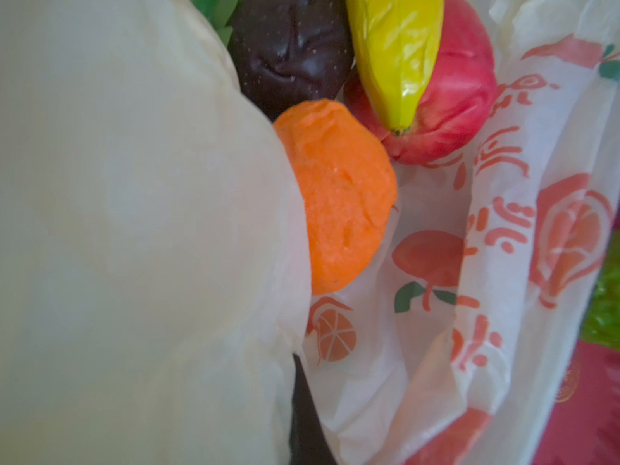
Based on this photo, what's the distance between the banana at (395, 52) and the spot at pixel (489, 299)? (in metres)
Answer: Roughly 0.083 m.
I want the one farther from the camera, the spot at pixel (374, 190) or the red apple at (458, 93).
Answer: The red apple at (458, 93).
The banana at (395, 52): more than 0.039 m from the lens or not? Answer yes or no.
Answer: Yes.
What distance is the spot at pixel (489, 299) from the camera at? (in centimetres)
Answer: Roughly 8.4 cm.
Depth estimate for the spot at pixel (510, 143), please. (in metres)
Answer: Roughly 0.109 m.
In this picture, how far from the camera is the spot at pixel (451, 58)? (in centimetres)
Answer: Roughly 10.9 cm.
